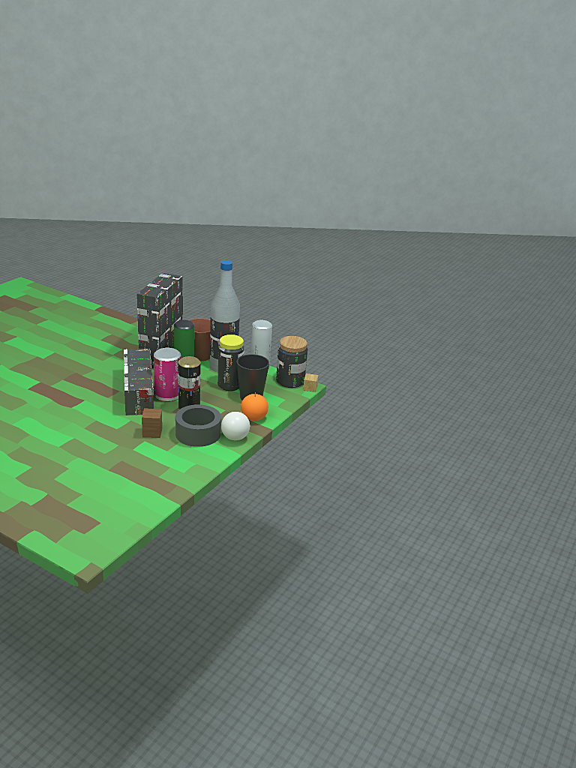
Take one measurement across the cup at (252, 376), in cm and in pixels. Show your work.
Real size ≈ 6.9 cm
Endpoints: (239, 377), (266, 375)
Size in pixels = √((266 − 239)² + (377 − 375)²) = 27 px
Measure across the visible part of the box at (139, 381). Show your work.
Real size ≈ 6.6 cm
Endpoints: (125, 382), (152, 381)
Size in pixels = √((152 − 125)² + (382 − 381)²) = 27 px
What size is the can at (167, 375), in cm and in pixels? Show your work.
Real size ≈ 13.3 cm
Endpoints: (167, 348), (167, 401)
Size in pixels = 401 − 348 = 53 px
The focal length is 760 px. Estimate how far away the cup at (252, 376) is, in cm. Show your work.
Depth = focal length × real size / size in pixels = 760 × 6.9 / 27 = 194.2 cm
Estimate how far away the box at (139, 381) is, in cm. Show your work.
Depth = focal length × real size / size in pixels = 760 × 6.6 / 27 = 185.8 cm
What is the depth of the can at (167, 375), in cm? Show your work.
Depth = focal length × real size / size in pixels = 760 × 13.3 / 53 = 190.7 cm
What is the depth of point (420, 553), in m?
2.439
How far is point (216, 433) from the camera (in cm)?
173.4
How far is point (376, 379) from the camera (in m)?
3.423
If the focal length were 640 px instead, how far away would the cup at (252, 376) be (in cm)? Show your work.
Depth = focal length × real size / size in pixels = 640 × 6.9 / 27 = 163.6 cm
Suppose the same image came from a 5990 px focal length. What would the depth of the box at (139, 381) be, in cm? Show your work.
Depth = focal length × real size / size in pixels = 5990 × 6.6 / 27 = 1464.2 cm
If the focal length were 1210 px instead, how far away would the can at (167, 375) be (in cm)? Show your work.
Depth = focal length × real size / size in pixels = 1210 × 13.3 / 53 = 303.6 cm
